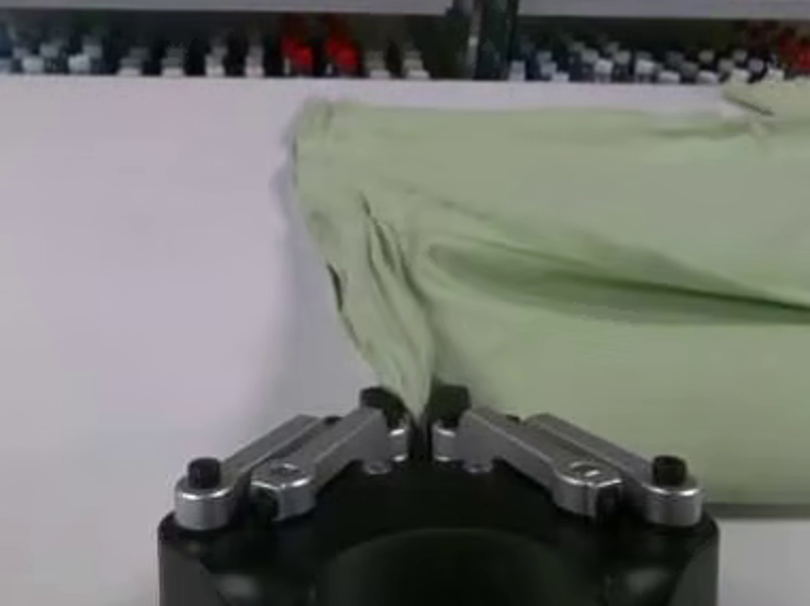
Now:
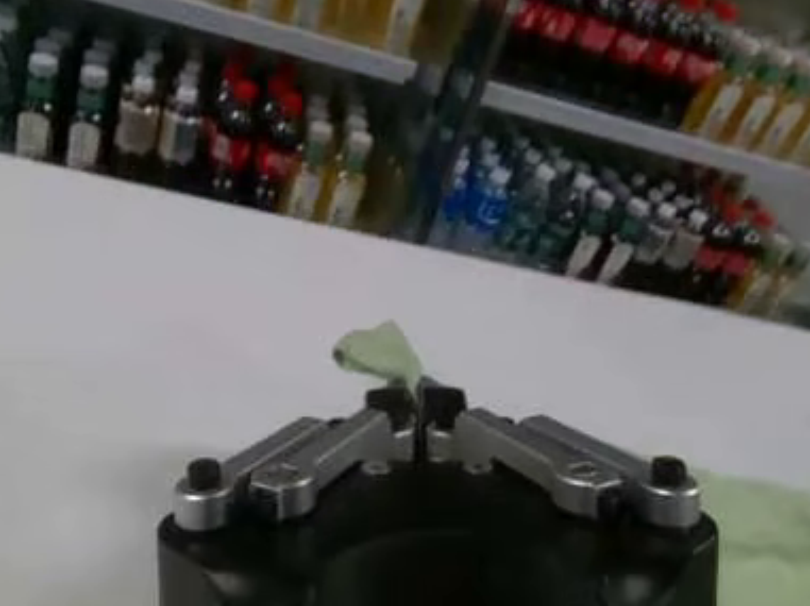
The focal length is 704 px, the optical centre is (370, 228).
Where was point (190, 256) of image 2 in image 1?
[250, 115]
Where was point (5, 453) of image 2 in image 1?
[134, 223]
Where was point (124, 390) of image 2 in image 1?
[210, 187]
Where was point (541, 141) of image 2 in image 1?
[596, 41]
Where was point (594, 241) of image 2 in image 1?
hidden
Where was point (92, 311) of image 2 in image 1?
[181, 152]
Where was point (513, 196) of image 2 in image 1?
hidden
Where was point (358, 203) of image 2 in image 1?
hidden
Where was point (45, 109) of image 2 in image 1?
hidden
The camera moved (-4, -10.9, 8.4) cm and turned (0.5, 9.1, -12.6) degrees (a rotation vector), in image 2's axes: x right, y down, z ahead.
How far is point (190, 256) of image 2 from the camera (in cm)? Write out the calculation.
Same point in image 1: (250, 115)
Lens distortion: small
With the camera's turn undone = (250, 115) rotated by (-0.5, -9.1, 12.6) degrees = (160, 80)
Shift in y = 80 − 256 = -176 px
Pixels from centre = 80 − 228 = -148 px
Depth = (focal length × move down − pixels from centre × move ahead) ÷ shift = (704 × (-10.9) − (-148) × 8.4) ÷ (-176) = (-7673.6 − (-1243.2)) ÷ (-176) = -6430.4 ÷ (-176) = 36.5 cm
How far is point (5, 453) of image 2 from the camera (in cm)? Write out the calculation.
Same point in image 1: (134, 223)
Lens distortion: small
With the camera's turn undone = (134, 223) rotated by (-0.5, -9.1, 12.6) degrees = (9, 161)
Shift in y = 161 − 453 = -292 px
Pixels from centre = 161 − 228 = -67 px
Depth = (focal length × move down − pixels from centre × move ahead) ÷ shift = (704 × (-10.9) − (-67) × 8.4) ÷ (-292) = (-7673.6 − (-562.8)) ÷ (-292) = -7110.8 ÷ (-292) = 24.4 cm
